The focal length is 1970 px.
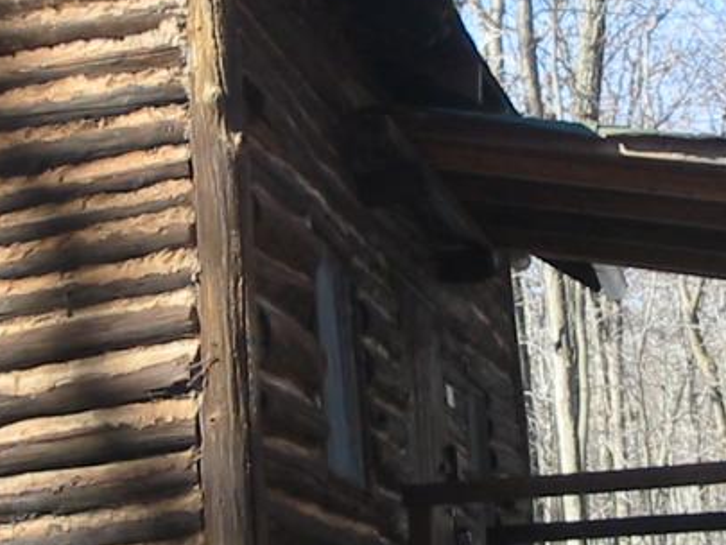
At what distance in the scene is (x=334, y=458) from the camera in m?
9.58

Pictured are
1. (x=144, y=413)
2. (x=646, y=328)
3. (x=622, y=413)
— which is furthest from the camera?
(x=646, y=328)

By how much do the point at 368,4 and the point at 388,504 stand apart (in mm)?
2659

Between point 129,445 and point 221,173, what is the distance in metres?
1.18

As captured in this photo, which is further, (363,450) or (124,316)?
(363,450)

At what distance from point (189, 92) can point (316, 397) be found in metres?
1.59

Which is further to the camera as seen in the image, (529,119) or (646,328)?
(646,328)

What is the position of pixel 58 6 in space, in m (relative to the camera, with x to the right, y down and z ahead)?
(-1.32, -1.15, 8.50)

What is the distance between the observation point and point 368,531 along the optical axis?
9837mm

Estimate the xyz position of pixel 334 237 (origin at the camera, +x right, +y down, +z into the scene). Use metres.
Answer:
(-0.15, -0.18, 10.02)

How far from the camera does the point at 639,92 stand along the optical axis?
34196 mm

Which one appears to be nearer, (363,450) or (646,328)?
(363,450)

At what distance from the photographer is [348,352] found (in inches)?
403

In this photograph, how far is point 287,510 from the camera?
328 inches

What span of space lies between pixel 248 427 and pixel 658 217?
3.88 metres

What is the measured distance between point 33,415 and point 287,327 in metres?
1.21

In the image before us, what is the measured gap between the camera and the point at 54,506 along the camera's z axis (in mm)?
7953

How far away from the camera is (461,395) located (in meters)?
13.2

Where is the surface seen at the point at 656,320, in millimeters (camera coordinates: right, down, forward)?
(6238, 1010, 41950)

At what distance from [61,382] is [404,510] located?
327cm

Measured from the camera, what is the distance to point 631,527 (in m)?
10.8

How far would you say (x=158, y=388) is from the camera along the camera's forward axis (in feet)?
25.9

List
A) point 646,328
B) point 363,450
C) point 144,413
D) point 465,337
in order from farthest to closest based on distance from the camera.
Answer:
point 646,328, point 465,337, point 363,450, point 144,413
